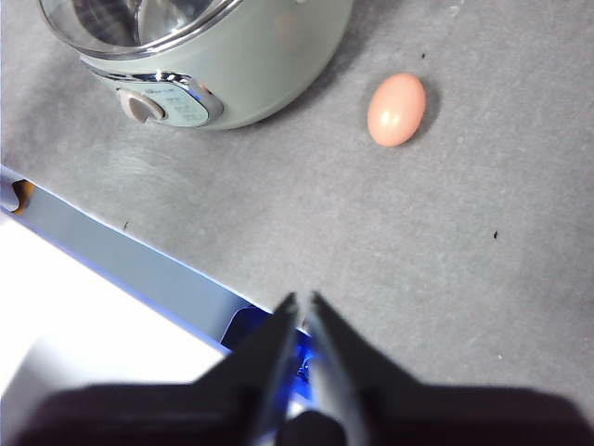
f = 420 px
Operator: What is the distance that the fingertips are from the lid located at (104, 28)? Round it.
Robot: 14 in.
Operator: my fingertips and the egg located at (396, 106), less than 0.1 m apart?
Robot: No.
